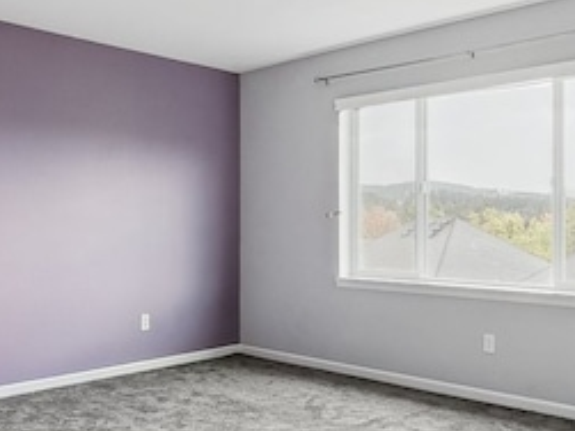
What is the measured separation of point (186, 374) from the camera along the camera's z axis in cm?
525

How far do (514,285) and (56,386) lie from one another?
122 inches

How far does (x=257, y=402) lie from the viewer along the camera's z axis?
4.52 metres

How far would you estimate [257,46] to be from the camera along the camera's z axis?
17.5 ft

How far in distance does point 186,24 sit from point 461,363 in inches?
112

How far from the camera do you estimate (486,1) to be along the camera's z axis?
14.3 feet

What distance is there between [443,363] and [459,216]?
0.98 m

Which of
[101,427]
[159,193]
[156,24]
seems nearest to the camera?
[101,427]

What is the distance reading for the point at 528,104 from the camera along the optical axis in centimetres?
456

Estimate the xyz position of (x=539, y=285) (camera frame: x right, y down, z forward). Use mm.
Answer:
(1513, 422, 4486)

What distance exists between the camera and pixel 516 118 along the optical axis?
4615mm

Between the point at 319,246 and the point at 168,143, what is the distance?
1436 mm

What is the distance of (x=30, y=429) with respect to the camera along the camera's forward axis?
384 cm

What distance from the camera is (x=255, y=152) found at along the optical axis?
6.08 meters

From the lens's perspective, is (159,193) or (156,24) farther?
(159,193)

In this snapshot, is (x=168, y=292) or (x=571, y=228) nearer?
(x=571, y=228)

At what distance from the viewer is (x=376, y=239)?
5.36 metres

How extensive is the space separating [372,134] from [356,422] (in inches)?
86.4

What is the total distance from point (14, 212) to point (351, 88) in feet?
8.44

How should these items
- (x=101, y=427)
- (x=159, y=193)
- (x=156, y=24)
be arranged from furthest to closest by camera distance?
(x=159, y=193), (x=156, y=24), (x=101, y=427)

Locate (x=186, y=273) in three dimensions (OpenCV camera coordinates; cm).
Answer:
(-83, 47, 576)

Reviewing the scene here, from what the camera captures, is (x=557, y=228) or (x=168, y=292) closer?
(x=557, y=228)

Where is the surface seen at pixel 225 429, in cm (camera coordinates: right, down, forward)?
(-35, 117, 393)
